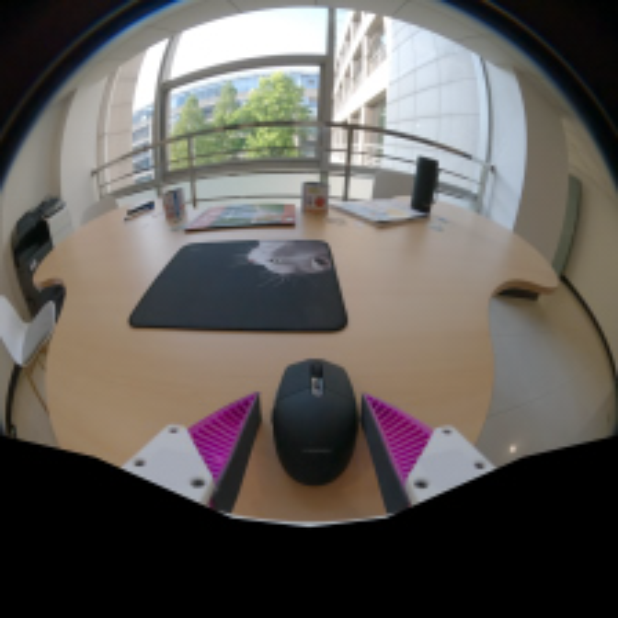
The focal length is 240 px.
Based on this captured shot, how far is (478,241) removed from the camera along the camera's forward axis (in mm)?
588

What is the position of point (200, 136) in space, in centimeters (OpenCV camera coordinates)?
(-90.4, -141.8, 144.8)

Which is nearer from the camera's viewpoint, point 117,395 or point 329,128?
point 117,395

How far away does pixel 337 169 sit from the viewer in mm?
1694

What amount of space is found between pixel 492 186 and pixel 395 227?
1.966m

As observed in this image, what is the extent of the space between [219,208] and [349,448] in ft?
2.372

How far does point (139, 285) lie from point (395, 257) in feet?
1.522

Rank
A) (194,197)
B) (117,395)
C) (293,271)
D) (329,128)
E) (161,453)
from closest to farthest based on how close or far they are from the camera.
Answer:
(161,453)
(117,395)
(293,271)
(329,128)
(194,197)

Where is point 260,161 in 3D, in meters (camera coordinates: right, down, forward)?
(-0.395, -1.191, 1.671)

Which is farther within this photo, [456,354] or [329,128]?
[329,128]

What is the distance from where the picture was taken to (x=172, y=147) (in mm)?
1550

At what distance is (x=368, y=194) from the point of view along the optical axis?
70.85 inches

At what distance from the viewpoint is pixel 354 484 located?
142mm

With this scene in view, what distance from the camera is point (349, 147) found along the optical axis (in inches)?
59.17

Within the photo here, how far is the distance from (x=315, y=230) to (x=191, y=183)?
178.4 centimetres

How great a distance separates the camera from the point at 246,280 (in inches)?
13.61

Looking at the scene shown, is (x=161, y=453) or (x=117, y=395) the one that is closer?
(x=161, y=453)

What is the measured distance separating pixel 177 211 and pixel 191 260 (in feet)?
1.187

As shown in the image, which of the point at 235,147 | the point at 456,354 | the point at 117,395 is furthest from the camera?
the point at 235,147

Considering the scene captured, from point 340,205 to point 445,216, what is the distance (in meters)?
0.438

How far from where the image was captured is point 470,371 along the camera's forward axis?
225mm

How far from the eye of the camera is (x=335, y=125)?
1.420m

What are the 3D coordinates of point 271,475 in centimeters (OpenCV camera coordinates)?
(-2.8, 12.6, 14.7)
